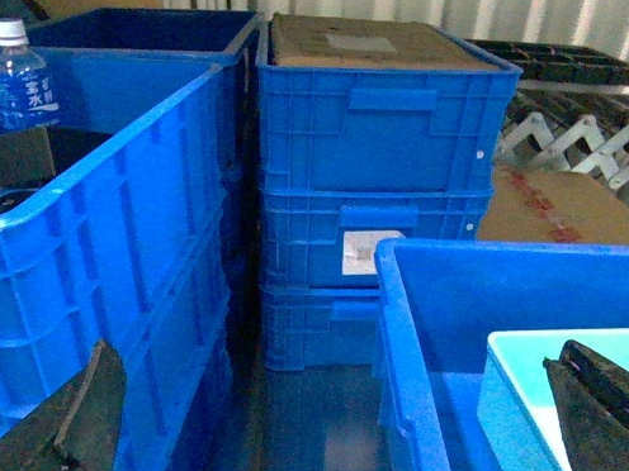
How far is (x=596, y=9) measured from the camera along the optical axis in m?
1.584

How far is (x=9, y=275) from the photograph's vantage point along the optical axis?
25.5cm

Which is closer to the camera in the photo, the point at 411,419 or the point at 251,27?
the point at 411,419

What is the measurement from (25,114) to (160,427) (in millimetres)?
367

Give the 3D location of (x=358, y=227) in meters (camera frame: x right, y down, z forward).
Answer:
(0.057, -0.010, 0.693)

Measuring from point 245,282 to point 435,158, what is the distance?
14.13 inches

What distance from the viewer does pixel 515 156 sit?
114.7 centimetres

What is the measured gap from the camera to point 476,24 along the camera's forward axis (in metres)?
1.589

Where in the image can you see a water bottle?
[15, 77]

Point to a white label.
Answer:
(367, 250)

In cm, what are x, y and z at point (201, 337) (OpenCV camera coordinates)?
(-13.9, 12.5, 61.7)

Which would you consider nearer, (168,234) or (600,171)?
(168,234)

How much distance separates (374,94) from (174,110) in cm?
25.0

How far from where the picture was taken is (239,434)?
28.37 inches

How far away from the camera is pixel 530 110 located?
1132 mm

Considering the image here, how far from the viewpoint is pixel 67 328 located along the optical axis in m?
0.317

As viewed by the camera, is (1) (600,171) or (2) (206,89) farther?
(1) (600,171)

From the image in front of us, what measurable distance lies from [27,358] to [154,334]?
0.556 feet

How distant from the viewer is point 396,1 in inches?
63.44
